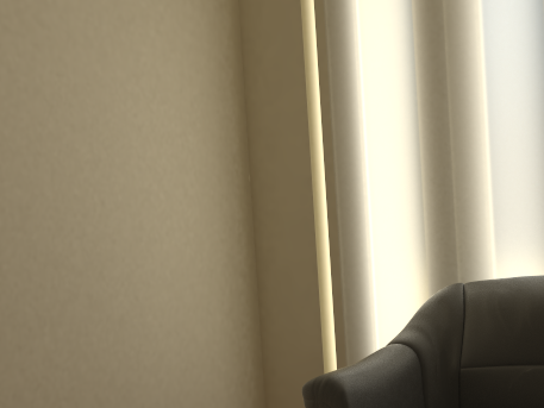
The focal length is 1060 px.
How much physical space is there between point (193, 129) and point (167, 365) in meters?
1.05

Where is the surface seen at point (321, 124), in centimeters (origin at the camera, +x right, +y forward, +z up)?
(22, 474, 36)

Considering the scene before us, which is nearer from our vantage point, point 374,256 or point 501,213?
point 501,213

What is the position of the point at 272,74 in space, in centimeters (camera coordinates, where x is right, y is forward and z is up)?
(0, 488, 60)

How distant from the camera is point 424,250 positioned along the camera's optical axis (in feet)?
14.6

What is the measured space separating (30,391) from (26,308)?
0.31 metres

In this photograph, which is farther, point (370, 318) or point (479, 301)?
point (370, 318)

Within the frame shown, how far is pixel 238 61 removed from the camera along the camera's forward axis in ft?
16.2

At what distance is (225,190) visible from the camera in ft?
15.9

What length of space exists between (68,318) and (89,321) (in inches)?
4.5

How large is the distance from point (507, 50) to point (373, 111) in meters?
0.64

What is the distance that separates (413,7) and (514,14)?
1.45 feet

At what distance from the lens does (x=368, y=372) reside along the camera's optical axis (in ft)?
12.1

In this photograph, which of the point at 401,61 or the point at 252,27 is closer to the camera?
the point at 401,61

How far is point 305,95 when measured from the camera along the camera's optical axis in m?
4.78

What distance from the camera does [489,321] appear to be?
3.88 metres

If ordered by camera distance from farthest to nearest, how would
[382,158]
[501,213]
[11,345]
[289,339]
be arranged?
[289,339], [382,158], [501,213], [11,345]

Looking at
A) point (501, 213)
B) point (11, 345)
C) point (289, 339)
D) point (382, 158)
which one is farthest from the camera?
point (289, 339)

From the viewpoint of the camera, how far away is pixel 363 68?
4.57 m

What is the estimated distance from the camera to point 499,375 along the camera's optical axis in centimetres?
381

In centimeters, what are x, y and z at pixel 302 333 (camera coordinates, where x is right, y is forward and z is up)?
(14, 487, -60)

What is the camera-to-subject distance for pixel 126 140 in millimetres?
4326

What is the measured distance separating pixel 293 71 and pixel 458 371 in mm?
1627
